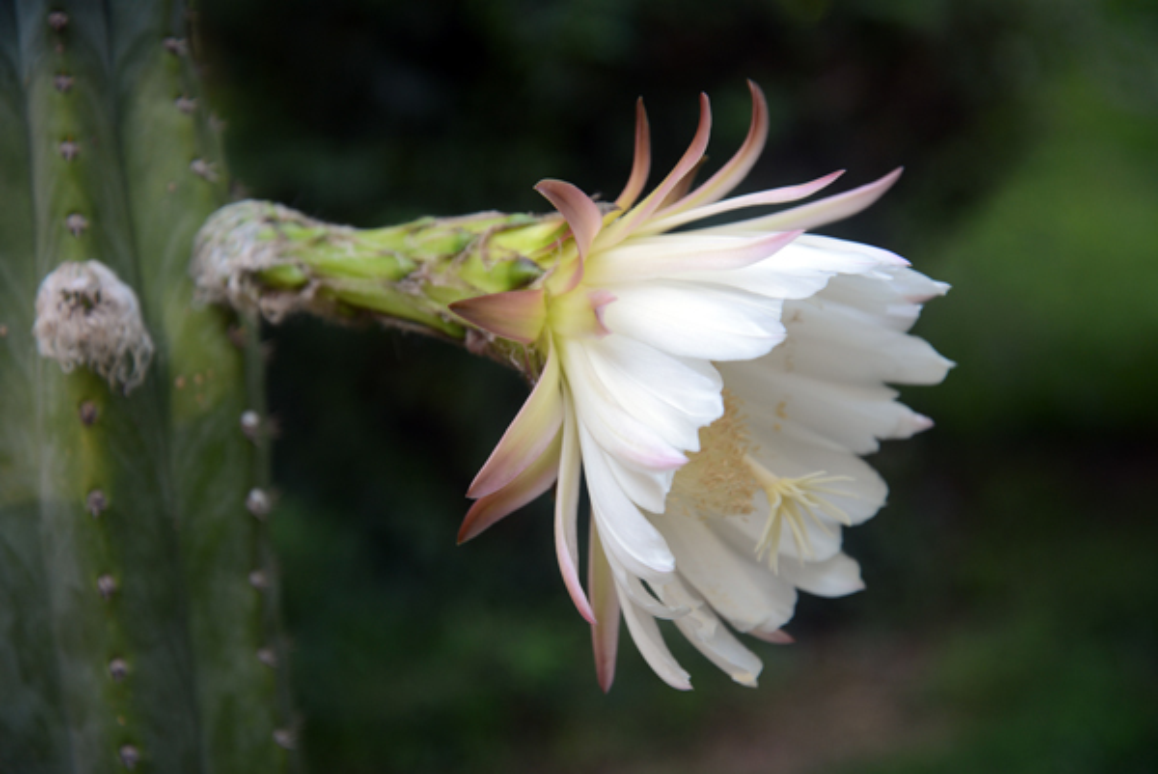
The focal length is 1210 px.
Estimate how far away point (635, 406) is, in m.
0.251
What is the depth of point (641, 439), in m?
0.247
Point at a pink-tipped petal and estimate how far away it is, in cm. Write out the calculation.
Position in the image: (570, 516)
Edges: (566, 406), (587, 622)
Apparent span = sqrt((587 - 566)^2 + (622 - 406)^2) = 217 px
Physical span: about 4.7 cm
Depth = focal length * physical span / apparent span = 1210 * 4.7 / 217 = 26.2 cm
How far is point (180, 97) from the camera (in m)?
0.308
